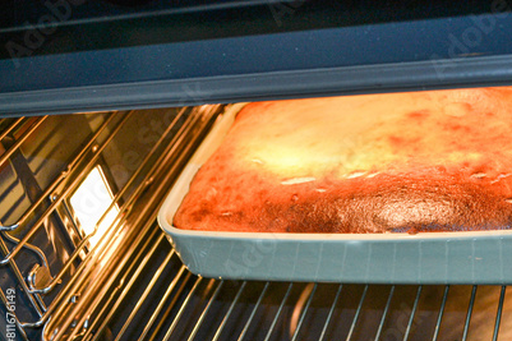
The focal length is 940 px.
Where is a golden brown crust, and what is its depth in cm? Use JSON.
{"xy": [392, 165], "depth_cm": 77.4}
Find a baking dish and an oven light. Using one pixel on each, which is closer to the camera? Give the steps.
Baking dish: pixel (381, 250), depth ≈ 73.2 cm
Oven light: pixel (93, 204), depth ≈ 84.4 cm
Compare the depths: 73.2 < 84.4
Closer to the camera: baking dish
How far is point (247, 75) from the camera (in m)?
0.57
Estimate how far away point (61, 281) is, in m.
0.81
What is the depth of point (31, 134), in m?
0.76
